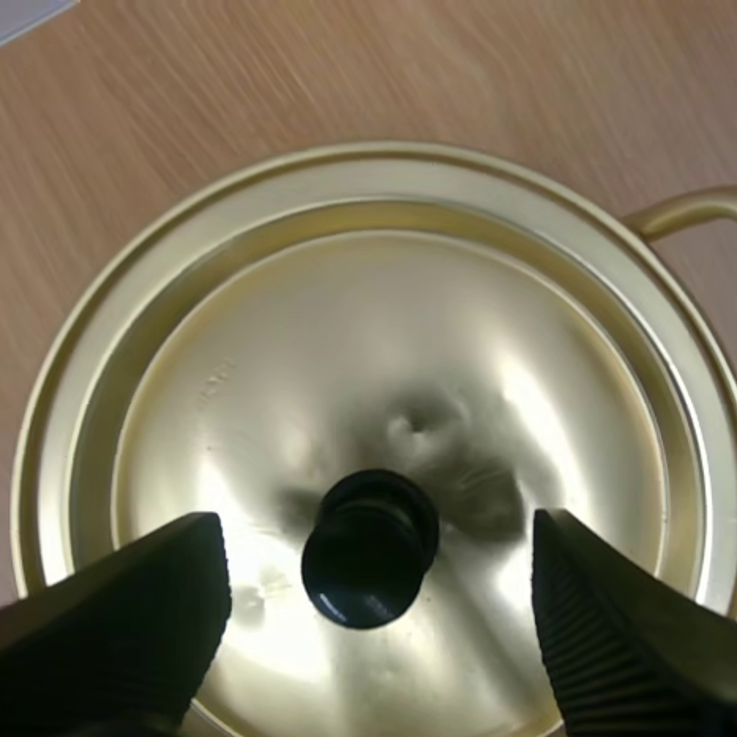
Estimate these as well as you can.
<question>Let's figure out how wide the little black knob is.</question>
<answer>Approximately 0.9 inches</answer>
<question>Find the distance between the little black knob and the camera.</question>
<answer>Approximately 4.5 inches</answer>
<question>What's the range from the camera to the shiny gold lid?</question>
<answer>Approximately 5.6 inches</answer>
